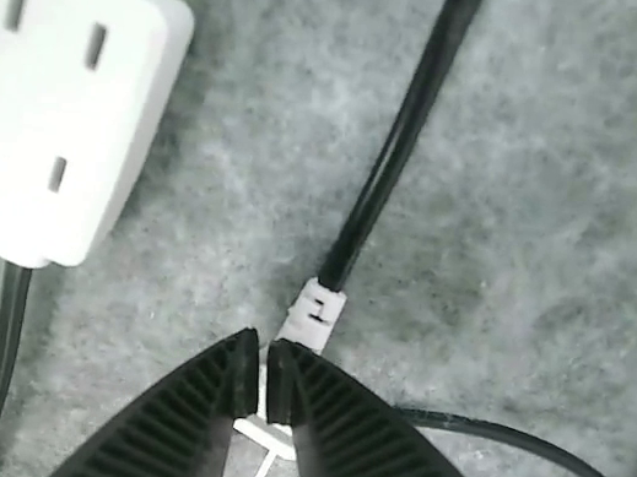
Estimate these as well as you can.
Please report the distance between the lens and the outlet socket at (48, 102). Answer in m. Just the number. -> 0.088
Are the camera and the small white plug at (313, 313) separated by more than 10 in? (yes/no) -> no
